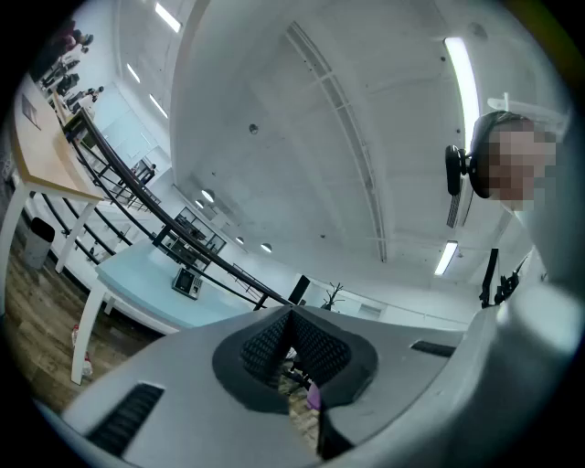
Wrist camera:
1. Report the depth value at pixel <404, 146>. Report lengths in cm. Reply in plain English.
The distance from the camera to pixel <404, 146> is 136.6 cm.
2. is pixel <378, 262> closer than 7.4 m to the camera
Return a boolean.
true
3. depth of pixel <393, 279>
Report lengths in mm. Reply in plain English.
Pixel <393, 279> is at a depth of 3126 mm.
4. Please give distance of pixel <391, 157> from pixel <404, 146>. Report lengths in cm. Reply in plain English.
The Euclidean distance from pixel <391, 157> to pixel <404, 146> measures 24.4 cm.
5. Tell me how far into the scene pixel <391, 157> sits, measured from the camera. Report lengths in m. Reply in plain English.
Pixel <391, 157> is at a depth of 1.583 m.
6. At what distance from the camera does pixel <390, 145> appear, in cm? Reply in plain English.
Measured from the camera, pixel <390, 145> is 147.2 cm away.
